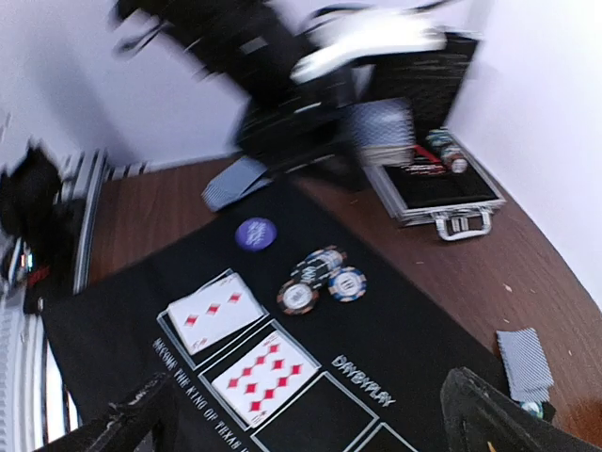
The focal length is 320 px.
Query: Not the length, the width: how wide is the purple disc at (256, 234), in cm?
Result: 5.0
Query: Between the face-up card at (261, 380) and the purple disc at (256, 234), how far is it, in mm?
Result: 178
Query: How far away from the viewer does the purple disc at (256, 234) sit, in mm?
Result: 391
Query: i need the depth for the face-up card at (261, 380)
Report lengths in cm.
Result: 27.6
